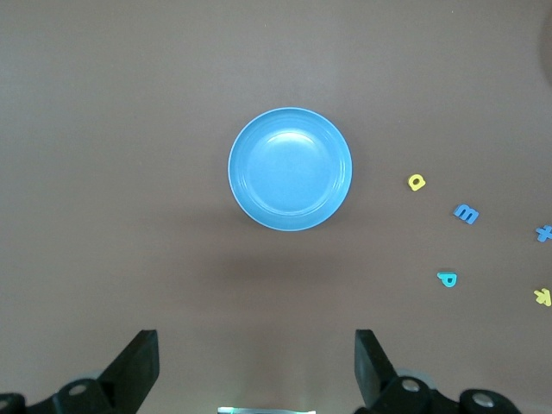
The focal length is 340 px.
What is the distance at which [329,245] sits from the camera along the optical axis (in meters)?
0.586

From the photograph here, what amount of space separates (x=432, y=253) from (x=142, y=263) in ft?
1.690

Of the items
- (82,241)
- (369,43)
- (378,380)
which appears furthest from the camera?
(82,241)

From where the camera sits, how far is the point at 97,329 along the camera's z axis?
2.050 ft

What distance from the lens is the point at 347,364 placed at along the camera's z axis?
63.7 centimetres

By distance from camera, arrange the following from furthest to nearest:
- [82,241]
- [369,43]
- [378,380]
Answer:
1. [82,241]
2. [369,43]
3. [378,380]

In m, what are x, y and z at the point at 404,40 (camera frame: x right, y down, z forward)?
(0.194, -0.263, 0.514)

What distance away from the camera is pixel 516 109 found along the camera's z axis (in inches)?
21.04

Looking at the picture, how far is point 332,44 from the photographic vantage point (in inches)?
20.32

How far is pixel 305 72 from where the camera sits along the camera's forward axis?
0.525 metres

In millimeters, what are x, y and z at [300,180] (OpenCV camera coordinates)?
(36, -50, 556)

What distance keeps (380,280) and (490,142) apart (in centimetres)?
29.5

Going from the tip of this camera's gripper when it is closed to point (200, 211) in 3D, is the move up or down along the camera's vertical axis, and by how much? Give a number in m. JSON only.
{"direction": "up", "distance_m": 0.061}

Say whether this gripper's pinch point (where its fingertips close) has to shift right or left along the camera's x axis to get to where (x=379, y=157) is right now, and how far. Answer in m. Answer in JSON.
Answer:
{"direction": "right", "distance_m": 0.178}

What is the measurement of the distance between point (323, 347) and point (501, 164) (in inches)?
17.62

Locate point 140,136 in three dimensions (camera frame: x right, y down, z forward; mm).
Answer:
(-228, -122, 548)

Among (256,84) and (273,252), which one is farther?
(273,252)

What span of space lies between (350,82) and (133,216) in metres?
0.427

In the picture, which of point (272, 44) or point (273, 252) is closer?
point (272, 44)

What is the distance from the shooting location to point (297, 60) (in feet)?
1.711

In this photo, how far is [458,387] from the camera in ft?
2.123

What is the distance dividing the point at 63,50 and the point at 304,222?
0.469 meters

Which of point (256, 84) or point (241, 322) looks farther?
point (241, 322)

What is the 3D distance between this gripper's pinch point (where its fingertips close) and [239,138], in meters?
0.405

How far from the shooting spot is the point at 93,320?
621 mm

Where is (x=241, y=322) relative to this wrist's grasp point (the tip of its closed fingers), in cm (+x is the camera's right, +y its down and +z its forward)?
(-5.9, 14.4, 45.5)

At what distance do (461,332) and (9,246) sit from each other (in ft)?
2.752
